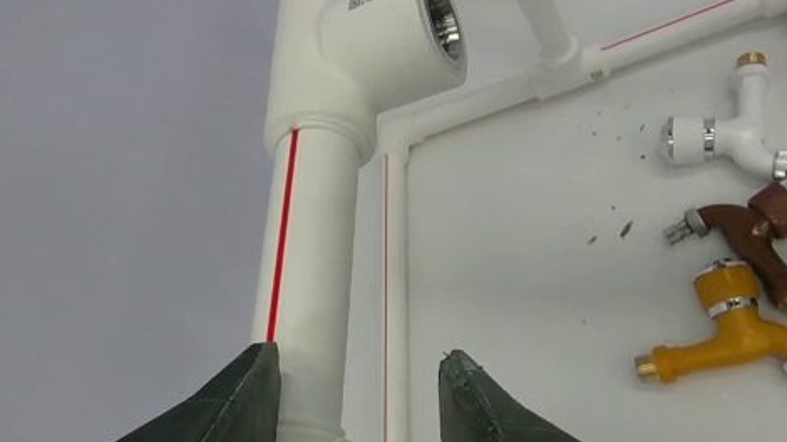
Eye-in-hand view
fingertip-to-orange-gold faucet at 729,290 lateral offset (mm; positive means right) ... +254
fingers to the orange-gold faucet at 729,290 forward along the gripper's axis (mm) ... 203
